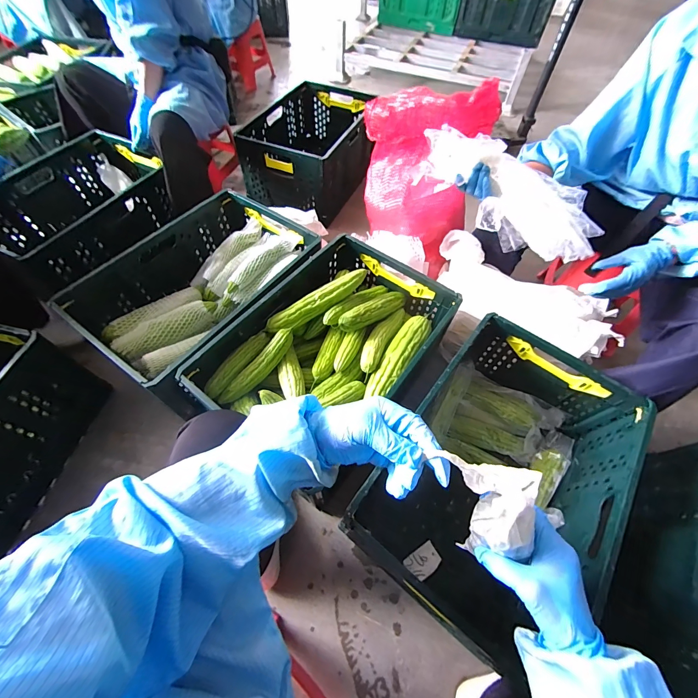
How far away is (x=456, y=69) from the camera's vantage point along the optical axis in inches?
83.24

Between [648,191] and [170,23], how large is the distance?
143.7 cm

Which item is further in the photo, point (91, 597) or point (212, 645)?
point (212, 645)

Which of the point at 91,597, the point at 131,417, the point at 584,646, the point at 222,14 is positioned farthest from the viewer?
the point at 222,14

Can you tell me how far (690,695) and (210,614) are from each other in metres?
0.797

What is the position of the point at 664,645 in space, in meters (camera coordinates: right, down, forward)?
(0.590, 0.553, 0.609)

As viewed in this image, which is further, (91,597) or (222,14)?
(222,14)

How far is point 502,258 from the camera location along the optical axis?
1.018 metres

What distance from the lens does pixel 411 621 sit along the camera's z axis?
28.51 inches

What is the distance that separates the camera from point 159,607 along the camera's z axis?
0.297 metres

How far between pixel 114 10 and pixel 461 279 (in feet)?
4.368

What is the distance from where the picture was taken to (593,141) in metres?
0.769

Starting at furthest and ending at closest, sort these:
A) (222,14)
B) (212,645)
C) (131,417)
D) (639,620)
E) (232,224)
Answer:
(222,14) → (232,224) → (131,417) → (639,620) → (212,645)

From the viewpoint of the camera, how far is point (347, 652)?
693 millimetres

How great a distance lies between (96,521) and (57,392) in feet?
2.607

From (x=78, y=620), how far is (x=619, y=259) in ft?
3.113

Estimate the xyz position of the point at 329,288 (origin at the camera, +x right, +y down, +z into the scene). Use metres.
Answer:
(-0.051, -0.160, 0.840)

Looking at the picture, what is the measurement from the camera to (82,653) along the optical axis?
8.39 inches

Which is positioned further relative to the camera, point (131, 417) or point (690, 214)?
point (131, 417)

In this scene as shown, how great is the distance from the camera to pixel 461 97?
27.41 inches

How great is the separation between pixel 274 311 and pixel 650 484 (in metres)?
1.070

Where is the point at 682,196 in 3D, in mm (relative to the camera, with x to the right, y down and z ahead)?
(784, -360, 752)

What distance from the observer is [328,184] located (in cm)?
130.7
